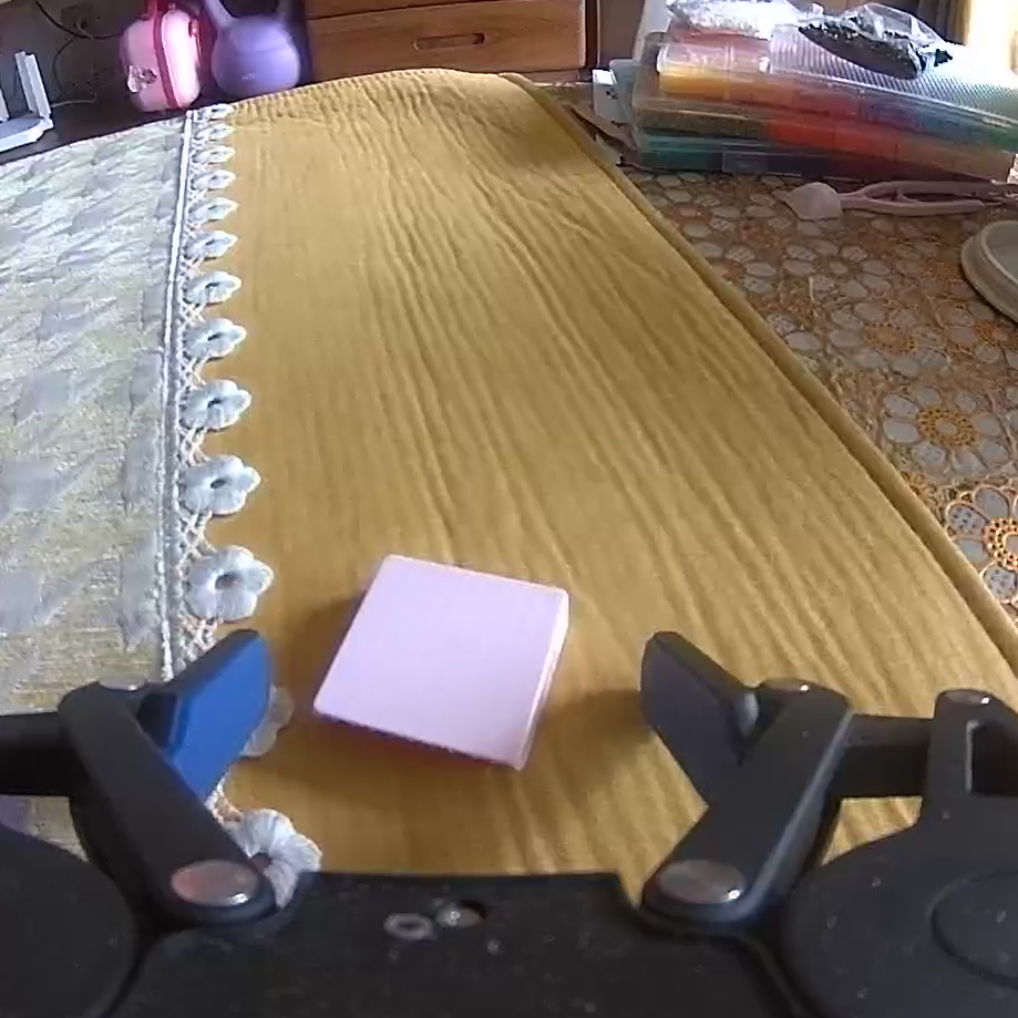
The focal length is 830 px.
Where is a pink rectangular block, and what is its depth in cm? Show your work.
Location: (451, 655)
Edges: (350, 628), (550, 682)
Size in the image = sqrt((550 - 350)**2 + (682 - 628)**2) = 207 px
Real size ~ 4.1 cm
Distance from the camera = focal length * real size / size in the image = 830 * 4.1 / 207 = 16.4 cm
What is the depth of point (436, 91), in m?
0.413
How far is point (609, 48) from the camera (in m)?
1.392
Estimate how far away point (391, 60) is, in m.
1.344
